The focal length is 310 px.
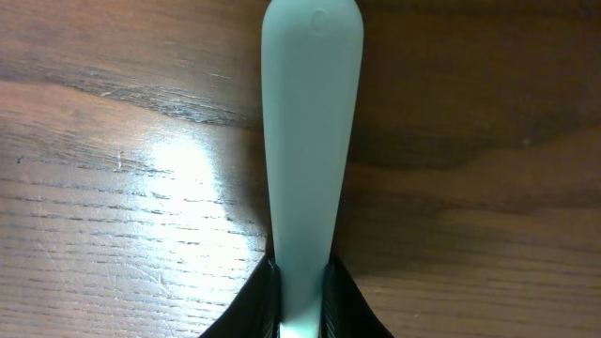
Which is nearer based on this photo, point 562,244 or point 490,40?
point 490,40

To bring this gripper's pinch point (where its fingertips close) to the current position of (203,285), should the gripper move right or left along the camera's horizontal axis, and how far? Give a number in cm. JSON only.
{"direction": "left", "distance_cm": 3.1}

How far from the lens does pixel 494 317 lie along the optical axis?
0.348ft

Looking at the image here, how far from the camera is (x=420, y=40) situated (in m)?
0.070

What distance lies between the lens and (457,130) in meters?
0.079

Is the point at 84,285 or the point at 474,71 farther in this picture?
the point at 84,285

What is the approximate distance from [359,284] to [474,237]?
39mm

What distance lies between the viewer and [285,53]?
2.70 inches

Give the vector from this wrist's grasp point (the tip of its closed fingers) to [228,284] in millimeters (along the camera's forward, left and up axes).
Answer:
(6, 23, -4)

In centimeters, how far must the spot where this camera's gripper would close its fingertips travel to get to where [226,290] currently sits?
2.5

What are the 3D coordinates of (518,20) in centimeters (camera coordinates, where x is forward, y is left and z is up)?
(6.8, -5.0, 3.4)

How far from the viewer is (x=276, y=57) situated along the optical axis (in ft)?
0.227

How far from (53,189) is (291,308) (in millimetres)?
78

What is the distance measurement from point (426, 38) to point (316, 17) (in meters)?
0.026

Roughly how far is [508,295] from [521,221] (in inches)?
1.18

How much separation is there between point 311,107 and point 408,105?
0.081ft

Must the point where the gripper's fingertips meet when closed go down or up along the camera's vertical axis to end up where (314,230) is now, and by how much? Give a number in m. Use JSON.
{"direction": "up", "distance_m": 0.017}

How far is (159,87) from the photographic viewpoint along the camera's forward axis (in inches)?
2.96

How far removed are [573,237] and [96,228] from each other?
0.477 ft

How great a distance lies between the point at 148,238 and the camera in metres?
0.093

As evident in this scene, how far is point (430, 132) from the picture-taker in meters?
0.079

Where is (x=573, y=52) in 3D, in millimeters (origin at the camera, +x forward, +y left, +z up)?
(71, -65, 27)

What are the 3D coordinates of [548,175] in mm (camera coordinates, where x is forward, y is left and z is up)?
(84, -70, -2)

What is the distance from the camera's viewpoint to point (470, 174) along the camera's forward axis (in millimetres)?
84
